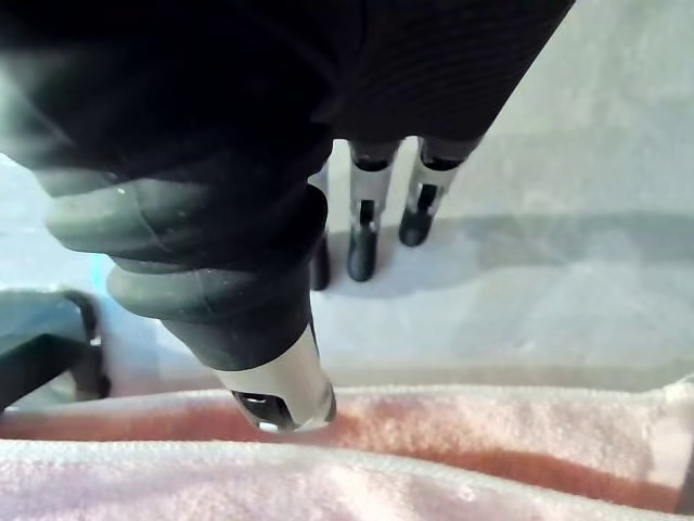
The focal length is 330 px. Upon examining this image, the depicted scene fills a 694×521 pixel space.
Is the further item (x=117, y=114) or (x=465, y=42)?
(x=465, y=42)

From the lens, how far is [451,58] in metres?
0.066

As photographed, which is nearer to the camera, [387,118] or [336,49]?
[336,49]

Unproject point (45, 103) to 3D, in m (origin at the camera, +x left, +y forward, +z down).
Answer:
(0.037, 0.041, -0.021)

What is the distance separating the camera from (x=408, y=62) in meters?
0.065

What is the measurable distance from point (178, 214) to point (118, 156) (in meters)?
0.011

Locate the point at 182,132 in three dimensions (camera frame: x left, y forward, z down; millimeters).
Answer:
(21, 44, -19)

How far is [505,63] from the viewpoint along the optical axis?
7.0 centimetres

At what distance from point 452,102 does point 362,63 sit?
0.032 meters

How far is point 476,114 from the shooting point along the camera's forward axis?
8.8 centimetres

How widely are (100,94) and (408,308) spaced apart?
0.514 ft

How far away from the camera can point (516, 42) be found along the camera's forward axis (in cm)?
6.6

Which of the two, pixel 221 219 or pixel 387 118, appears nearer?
pixel 221 219

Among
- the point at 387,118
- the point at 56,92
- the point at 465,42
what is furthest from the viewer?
the point at 387,118

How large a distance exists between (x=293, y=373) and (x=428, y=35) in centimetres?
7.7

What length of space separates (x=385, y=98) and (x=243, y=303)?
0.190ft

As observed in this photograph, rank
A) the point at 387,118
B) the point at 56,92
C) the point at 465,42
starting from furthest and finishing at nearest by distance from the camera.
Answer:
the point at 387,118 → the point at 465,42 → the point at 56,92

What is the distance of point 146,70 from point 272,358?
55mm

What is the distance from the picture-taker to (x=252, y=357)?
2.77 inches

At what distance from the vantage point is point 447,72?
7.0cm

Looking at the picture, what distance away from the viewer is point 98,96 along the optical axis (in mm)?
40

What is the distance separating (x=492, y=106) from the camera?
0.285ft

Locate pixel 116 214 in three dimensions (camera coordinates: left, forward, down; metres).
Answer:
(0.035, 0.051, -0.009)
